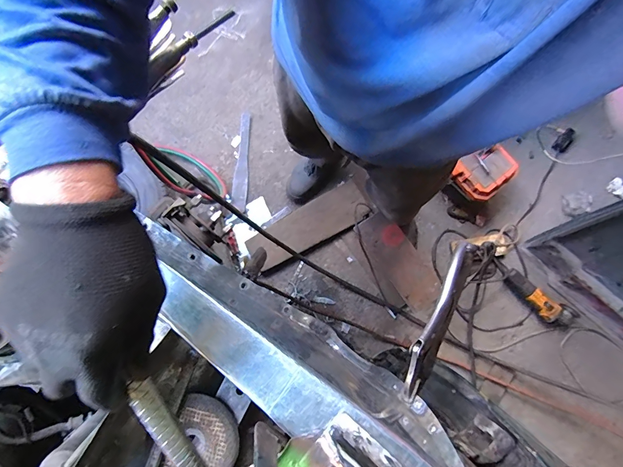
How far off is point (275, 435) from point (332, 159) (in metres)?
0.977

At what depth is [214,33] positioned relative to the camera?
5.254 ft

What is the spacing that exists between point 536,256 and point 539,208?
20.8cm

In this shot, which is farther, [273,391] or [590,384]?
[590,384]

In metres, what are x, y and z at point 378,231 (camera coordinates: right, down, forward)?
(0.209, -0.007, 1.132)

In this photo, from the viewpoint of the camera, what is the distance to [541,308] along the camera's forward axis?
4.286ft

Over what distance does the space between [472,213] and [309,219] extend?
0.648 m

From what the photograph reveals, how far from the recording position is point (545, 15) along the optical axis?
232 millimetres

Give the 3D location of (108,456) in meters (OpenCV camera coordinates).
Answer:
(-0.208, 0.227, 0.351)

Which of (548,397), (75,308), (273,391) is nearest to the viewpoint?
(75,308)

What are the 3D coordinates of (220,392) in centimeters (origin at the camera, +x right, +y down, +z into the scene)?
(-9.9, 17.2, 37.8)

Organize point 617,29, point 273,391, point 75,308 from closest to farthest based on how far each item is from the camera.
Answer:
1. point 75,308
2. point 617,29
3. point 273,391

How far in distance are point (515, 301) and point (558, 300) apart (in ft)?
0.505

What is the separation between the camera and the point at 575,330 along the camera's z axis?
134.8cm

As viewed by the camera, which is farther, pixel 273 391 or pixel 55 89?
pixel 273 391

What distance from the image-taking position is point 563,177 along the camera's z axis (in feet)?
4.811

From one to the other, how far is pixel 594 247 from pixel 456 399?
102.8 centimetres

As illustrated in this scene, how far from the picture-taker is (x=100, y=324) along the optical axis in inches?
8.06

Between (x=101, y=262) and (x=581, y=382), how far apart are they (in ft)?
5.402

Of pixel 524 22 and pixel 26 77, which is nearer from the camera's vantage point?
pixel 26 77

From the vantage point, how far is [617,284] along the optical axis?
4.026 ft

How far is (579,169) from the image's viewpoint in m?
1.470

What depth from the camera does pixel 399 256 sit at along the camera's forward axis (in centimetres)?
111.8
